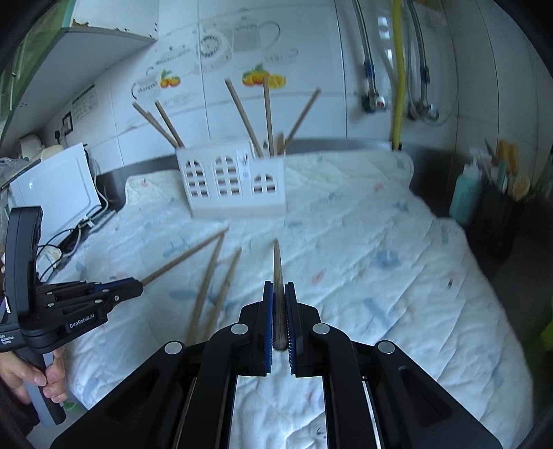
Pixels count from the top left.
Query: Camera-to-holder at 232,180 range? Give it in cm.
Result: 34.9 cm.
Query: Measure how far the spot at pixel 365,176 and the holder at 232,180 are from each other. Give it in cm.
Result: 30.4 cm.
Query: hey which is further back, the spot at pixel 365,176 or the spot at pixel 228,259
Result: The spot at pixel 365,176.
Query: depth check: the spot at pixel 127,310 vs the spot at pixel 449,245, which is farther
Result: The spot at pixel 449,245.
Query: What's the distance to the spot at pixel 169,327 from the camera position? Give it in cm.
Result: 19.3 cm.
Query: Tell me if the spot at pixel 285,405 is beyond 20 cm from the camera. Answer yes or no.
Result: No.
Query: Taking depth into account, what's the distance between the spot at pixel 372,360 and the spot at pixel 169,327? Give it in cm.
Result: 20.6 cm.
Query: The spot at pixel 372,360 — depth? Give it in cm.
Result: 6.2 cm.
